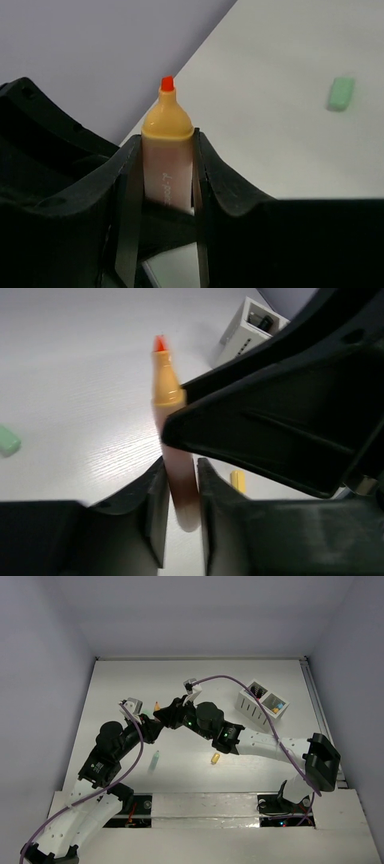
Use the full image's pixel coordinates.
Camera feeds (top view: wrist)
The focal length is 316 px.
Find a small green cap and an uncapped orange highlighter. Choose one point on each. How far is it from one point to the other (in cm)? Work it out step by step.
Small green cap: at (340, 93), depth ≈ 39.6 cm
Uncapped orange highlighter: at (167, 122), depth ≈ 13.4 cm
Gap across the image ≈ 20.9 cm
Depth gap = 39.6 − 13.4 = 26.2 cm
Straight-line distance = √(gap across the image² + depth gap²) = √(20.9² + 26.2²) = 33.5 cm
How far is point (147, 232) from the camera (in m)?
0.15
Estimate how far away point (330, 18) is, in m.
0.48
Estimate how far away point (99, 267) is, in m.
0.07
